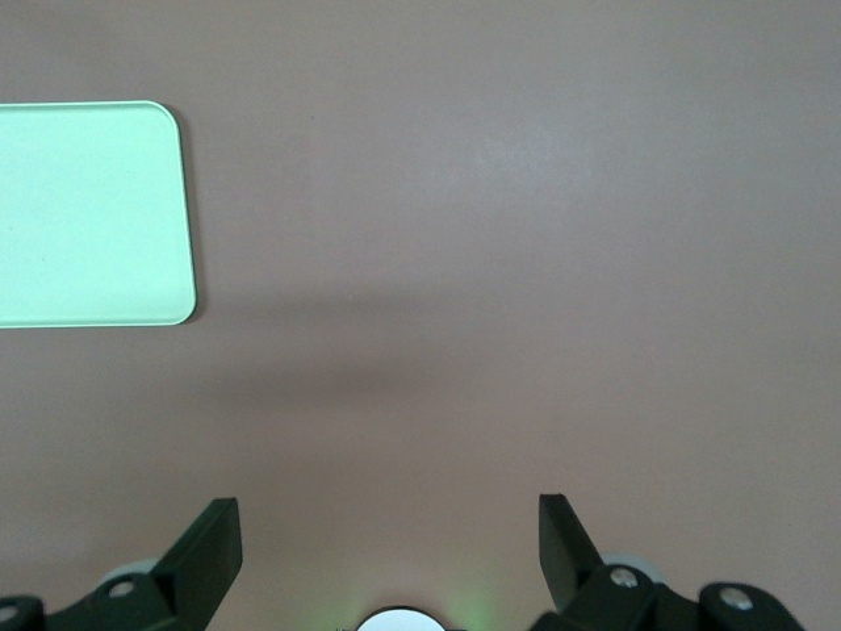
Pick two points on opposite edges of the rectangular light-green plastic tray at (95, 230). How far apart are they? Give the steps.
Actual span ≈ 27.0 cm
Edge pixels: (94, 103), (98, 325)
Apparent span = √((98 − 94)² + (325 − 103)²) = 222 px
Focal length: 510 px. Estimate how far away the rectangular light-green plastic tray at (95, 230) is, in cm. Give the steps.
Distance = focal length × actual span / apparent span = 510 × 27.0 / 222 = 62.0 cm
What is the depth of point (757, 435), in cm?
65.6
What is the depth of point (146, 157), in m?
0.603
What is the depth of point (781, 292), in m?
0.617
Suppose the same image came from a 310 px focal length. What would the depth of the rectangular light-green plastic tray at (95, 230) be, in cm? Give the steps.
Distance = focal length × actual span / apparent span = 310 × 27.0 / 222 = 37.7 cm
